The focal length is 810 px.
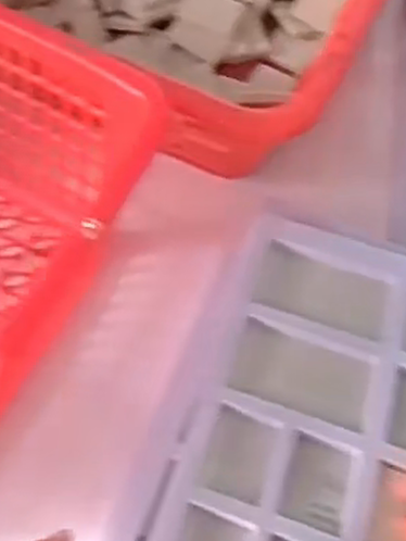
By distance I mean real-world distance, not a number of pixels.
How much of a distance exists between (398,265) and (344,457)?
0.486 feet

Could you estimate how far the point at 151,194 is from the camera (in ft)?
2.158

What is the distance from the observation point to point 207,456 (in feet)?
1.700

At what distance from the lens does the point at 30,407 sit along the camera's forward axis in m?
0.583

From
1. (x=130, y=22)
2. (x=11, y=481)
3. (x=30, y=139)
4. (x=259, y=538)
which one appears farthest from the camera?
(x=130, y=22)

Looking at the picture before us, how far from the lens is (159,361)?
60.5cm

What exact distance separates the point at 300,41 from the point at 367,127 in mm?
101

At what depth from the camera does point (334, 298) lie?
59.5 cm

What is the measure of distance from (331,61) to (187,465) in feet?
1.003

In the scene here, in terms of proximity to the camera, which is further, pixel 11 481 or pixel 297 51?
pixel 297 51

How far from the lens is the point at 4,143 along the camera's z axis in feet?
2.147

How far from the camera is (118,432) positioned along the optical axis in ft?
1.911

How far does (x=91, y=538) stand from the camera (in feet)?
1.795

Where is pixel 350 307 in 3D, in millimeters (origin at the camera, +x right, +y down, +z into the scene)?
(104, 26, 594)

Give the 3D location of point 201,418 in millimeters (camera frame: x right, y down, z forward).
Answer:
(-2, 92, 525)

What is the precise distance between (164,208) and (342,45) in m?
0.189

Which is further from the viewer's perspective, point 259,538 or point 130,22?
point 130,22

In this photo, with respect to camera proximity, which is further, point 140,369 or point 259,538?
point 140,369

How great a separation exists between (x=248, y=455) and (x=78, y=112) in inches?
10.17

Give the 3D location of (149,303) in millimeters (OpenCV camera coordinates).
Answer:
(-42, 25, 632)

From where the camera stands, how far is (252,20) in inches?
28.78

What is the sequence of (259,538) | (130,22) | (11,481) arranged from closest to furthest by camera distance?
(259,538), (11,481), (130,22)

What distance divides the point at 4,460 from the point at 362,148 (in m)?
0.409
